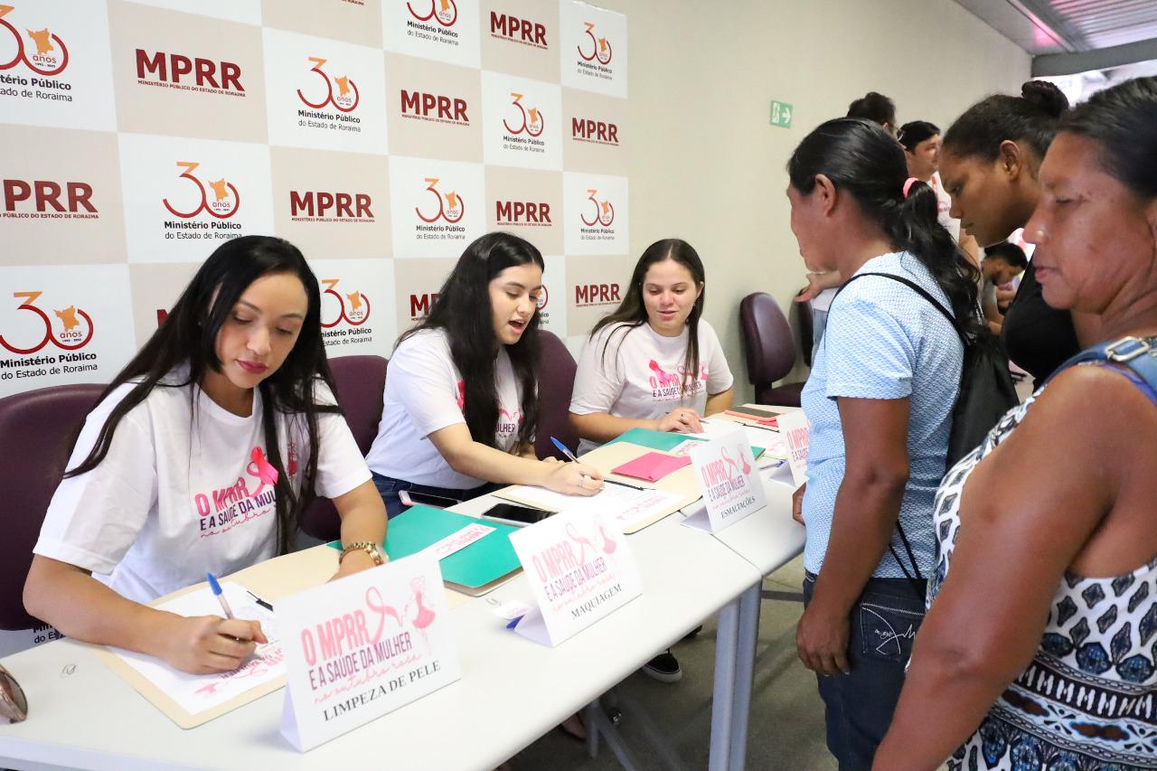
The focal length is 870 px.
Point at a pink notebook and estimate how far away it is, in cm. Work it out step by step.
Pixel: (652, 466)
Edge pixels: (612, 471), (690, 461)
Size in pixels = sqrt((690 - 612)^2 + (471 - 461)^2) = 79 px
Physical size: about 18.6 cm
Depth = focal length * physical size / size in pixels = 870 * 18.6 / 79 = 204.8 cm
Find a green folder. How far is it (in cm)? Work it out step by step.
Pixel: (462, 560)
Edge pixels: (330, 544), (520, 565)
Size in pixels = sqrt((520 - 330)^2 + (565 - 544)^2) = 191 px
Physical size: about 35.1 cm
Depth = focal length * physical size / size in pixels = 870 * 35.1 / 191 = 159.9 cm
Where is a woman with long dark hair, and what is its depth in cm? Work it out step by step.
Pixel: (875, 415)
Edge pixels: (860, 766), (879, 127)
Size in pixels = sqrt((879 - 860)^2 + (766 - 127)^2) = 639 px
Physical size: about 100.1 cm
Depth = focal length * physical size / size in pixels = 870 * 100.1 / 639 = 136.3 cm
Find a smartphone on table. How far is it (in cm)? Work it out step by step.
Pixel: (515, 514)
Edge pixels: (483, 513), (552, 513)
Size in pixels = 552 - 483 = 69 px
Physical size: about 14.0 cm
Depth = focal length * physical size / size in pixels = 870 * 14.0 / 69 = 176.5 cm
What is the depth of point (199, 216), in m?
2.198
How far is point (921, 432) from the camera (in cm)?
135.0
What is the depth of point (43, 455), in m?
1.749
